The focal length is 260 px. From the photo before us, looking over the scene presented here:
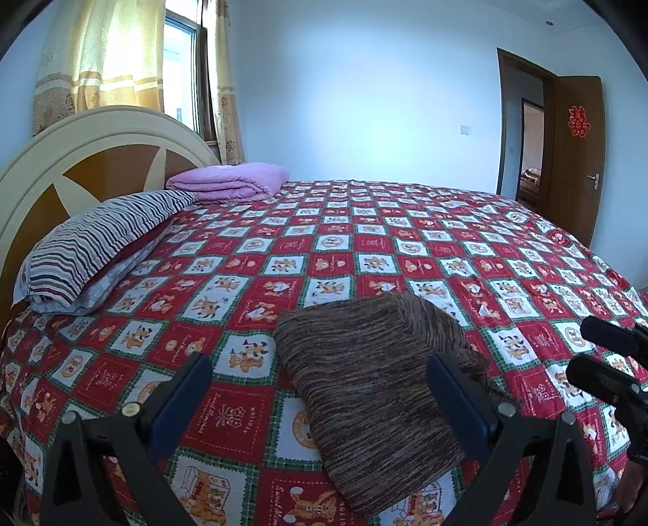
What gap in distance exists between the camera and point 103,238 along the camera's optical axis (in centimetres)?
40.9

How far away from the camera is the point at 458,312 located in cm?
38.8

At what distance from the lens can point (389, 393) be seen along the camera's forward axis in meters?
0.23

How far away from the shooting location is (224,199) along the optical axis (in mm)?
1080

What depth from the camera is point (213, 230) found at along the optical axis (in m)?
0.74

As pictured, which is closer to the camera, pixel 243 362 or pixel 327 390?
pixel 327 390

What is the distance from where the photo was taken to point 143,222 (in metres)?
0.56

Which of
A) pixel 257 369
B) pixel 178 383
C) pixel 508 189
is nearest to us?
pixel 178 383

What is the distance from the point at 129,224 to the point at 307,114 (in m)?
2.00

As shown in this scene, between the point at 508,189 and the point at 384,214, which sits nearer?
the point at 384,214

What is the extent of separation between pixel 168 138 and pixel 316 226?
0.99 meters

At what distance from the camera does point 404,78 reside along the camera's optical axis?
1823 mm

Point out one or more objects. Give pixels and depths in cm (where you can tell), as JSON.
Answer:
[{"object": "striped pillow", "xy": [97, 251], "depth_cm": 37.9}, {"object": "red patchwork bedspread", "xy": [367, 246], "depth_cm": 60.7}, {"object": "folded purple blanket", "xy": [232, 183], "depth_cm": 104.8}, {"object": "brown striped knit garment", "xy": [367, 390], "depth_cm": 23.1}, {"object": "cream headboard", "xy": [71, 162]}, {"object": "open brown door", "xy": [574, 162]}]

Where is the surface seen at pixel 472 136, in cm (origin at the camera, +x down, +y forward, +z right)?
(-124.3, 198.6, 143.3)

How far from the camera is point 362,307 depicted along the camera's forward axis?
338 millimetres

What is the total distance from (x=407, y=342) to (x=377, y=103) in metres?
2.30

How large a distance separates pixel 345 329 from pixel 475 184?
8.387 feet

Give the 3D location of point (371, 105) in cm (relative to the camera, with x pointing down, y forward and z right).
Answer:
(-141.1, 197.6, 42.6)
